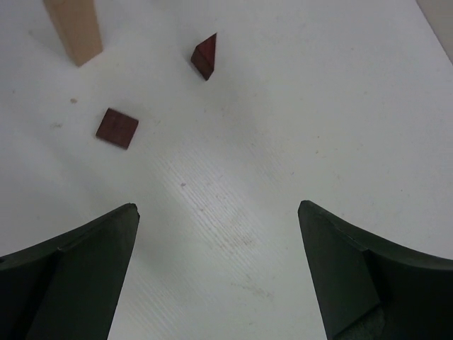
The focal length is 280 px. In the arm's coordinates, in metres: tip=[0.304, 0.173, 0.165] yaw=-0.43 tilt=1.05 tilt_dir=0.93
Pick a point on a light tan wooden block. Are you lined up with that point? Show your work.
Light tan wooden block: at (73, 17)
Where the gripper would land if it went straight down: (175, 209)
Offset right in the image: about -0.088 m
Offset up in the image: about 0.138 m
Image right, in the arm's axes = (cos(yaw), sin(yaw)) = (cos(-0.43), sin(-0.43)) = (0.909, -0.417)
Image up, in the arm's axes = (-sin(yaw), cos(yaw)) = (0.417, 0.909)
Move = offset right * image right + offset up * image up = -0.088 * (0.909, -0.417) + 0.138 * (0.417, 0.909) = (-0.022, 0.162) m
Target = tip + move = (0.304, 0.173) + (-0.022, 0.162) = (0.282, 0.335) m
Distance to move = sqrt((-0.022)^2 + 0.162^2) = 0.163 m
Lined up (within 0.02 m)? 0.163 >= 0.02, so no
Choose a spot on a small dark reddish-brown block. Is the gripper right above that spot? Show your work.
Small dark reddish-brown block: at (117, 129)
Where the gripper would land if it went straight down: (175, 209)
Offset right in the image: about -0.058 m
Offset up in the image: about 0.074 m
Image right, in the arm's axes = (cos(yaw), sin(yaw)) = (cos(-0.43), sin(-0.43)) = (0.909, -0.417)
Image up, in the arm's axes = (-sin(yaw), cos(yaw)) = (0.417, 0.909)
Move = offset right * image right + offset up * image up = -0.058 * (0.909, -0.417) + 0.074 * (0.417, 0.909) = (-0.022, 0.091) m
Target = tip + move = (0.304, 0.173) + (-0.022, 0.091) = (0.282, 0.264) m
Distance to move = sqrt((-0.022)^2 + 0.091^2) = 0.094 m
Lined up (within 0.02 m)? 0.094 >= 0.02, so no
